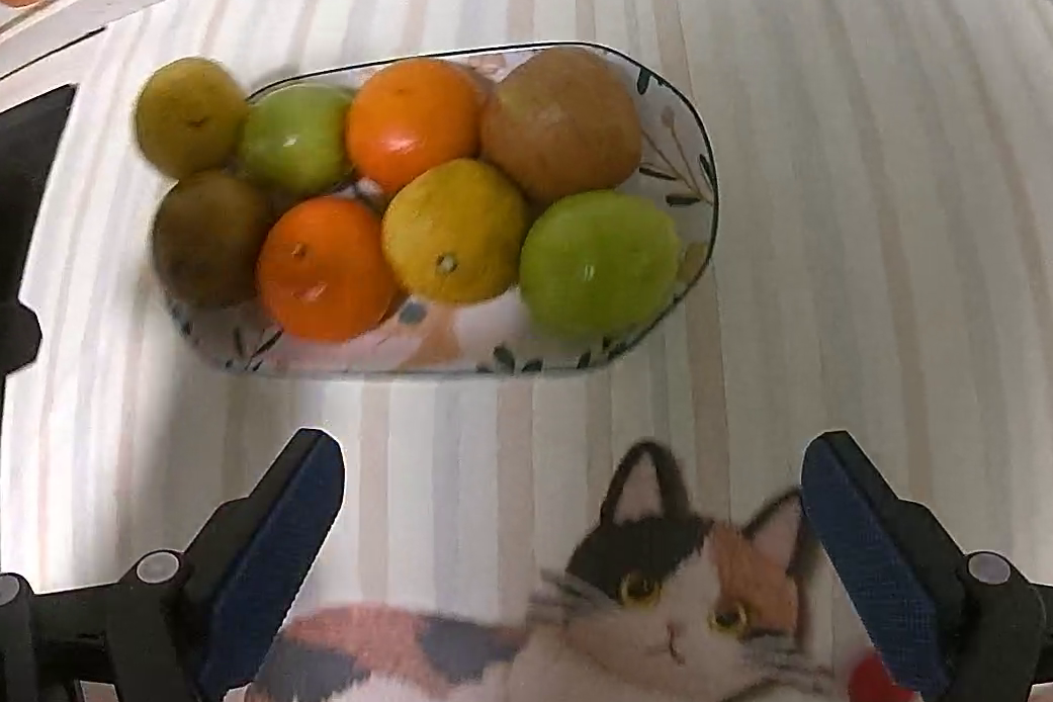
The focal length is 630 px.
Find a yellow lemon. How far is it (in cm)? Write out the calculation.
Position in the image: (456, 232)
Edges: (437, 303), (471, 159)
Span in pixels = √((471 − 437)² + (303 − 159)²) = 148 px
True span ≈ 5.7 cm
Distance from the camera = focal length × true span ÷ span in pixels = 630 × 5.7 ÷ 148 = 24.3 cm
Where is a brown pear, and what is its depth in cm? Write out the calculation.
Position in the image: (562, 125)
Edges: (513, 181), (621, 73)
Span in pixels = √((621 − 513)² + (181 − 73)²) = 153 px
True span ≈ 6.1 cm
Distance from the camera = focal length × true span ÷ span in pixels = 630 × 6.1 ÷ 153 = 25.1 cm
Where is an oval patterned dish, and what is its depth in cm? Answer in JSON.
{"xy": [682, 156], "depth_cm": 27.1}
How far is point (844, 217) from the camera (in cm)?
27.6
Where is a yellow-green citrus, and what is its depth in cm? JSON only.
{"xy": [191, 115], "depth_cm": 24.6}
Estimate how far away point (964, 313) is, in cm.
25.4
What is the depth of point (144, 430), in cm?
27.7
